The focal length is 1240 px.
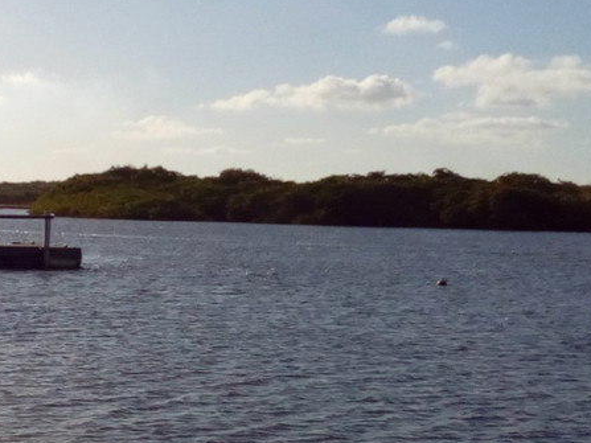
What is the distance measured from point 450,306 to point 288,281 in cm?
1492

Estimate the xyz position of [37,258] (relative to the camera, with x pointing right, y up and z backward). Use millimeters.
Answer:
(-12558, -1795, -59537)

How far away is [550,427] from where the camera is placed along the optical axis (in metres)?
21.2

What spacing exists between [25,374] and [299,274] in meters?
46.8

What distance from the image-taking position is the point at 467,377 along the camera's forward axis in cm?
2736

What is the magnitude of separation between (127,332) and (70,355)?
6.02 metres

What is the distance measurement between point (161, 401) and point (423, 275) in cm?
5251

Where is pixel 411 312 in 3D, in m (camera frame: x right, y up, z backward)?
(4.22, -3.36, -46.04)

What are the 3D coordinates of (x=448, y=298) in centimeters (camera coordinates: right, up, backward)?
(659, -335, -5475)

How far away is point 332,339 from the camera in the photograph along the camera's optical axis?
114 feet

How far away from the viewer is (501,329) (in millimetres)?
40220

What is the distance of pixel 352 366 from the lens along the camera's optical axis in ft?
92.2

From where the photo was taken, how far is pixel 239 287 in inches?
2246

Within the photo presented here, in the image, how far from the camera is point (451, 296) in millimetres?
55716

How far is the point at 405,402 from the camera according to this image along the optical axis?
2289cm

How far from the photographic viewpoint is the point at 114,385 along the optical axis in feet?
74.7

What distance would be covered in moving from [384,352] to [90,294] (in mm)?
18910

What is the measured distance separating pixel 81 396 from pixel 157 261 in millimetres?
58276
